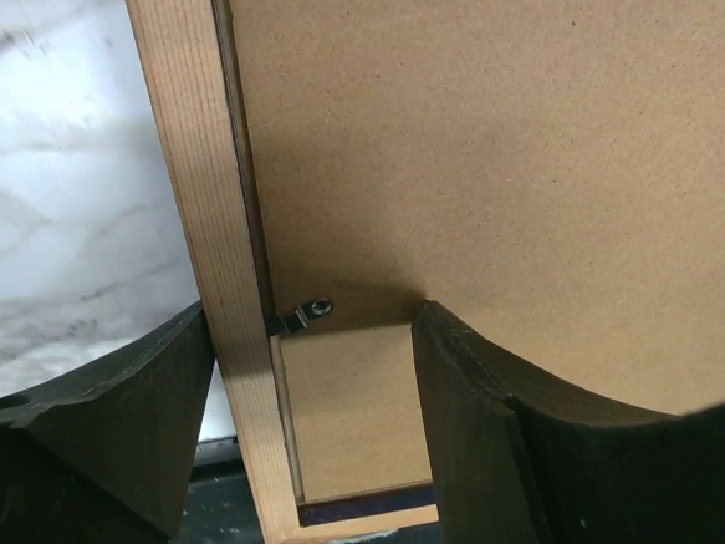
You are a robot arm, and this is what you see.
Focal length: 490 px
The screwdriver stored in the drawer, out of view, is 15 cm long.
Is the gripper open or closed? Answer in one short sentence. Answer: The gripper is open, with a wide gap between its fingers.
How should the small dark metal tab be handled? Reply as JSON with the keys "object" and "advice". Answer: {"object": "small dark metal tab", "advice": "Push it gently sideways and avoid bending it."}
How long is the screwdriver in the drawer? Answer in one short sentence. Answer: The screwdriver is 15 cm long.
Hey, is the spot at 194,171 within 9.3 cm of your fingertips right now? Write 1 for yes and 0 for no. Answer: 1
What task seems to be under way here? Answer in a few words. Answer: Working on a picture frame's back
